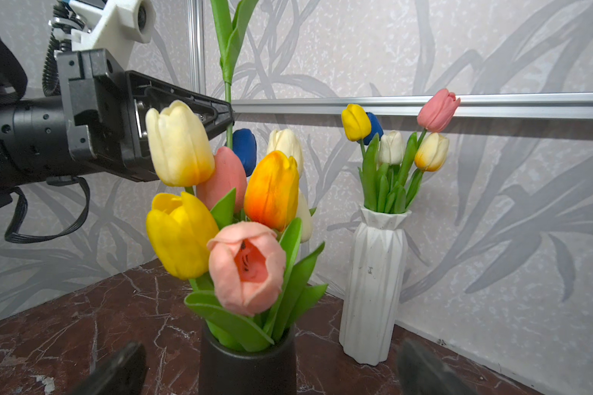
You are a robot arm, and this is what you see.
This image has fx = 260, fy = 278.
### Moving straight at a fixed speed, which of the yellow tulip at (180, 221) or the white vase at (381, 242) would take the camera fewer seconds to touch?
The yellow tulip.

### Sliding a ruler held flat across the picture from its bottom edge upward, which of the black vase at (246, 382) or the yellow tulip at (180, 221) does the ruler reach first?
The black vase.

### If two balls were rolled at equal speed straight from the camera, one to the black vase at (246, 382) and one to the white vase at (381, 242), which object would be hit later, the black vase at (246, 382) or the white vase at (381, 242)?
The white vase.

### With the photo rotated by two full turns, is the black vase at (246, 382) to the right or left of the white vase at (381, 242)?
Left.

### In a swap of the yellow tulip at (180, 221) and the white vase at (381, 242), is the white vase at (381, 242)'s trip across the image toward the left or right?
Left.

